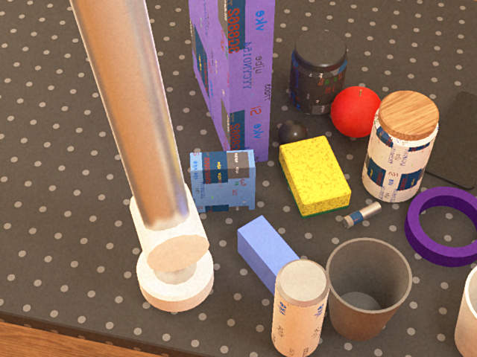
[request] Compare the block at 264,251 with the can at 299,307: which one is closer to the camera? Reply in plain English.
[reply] Of the block at 264,251 and the can at 299,307, the lower depth value goes to the can.
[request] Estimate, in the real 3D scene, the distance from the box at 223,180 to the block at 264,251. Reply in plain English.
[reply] Going straight from the box at 223,180 to the block at 264,251 covers 4.0 inches.
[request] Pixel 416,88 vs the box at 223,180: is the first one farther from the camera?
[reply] yes
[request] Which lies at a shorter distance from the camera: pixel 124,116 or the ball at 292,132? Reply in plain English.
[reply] Between pixel 124,116 and the ball at 292,132, the one closer to the camera is pixel 124,116.
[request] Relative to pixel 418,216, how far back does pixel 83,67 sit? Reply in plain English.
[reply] Along the depth axis, pixel 83,67 lies beyond pixel 418,216 by 7.4 inches.
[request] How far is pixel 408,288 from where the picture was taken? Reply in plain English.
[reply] The distance between the lens and pixel 408,288 is 29.7 inches.
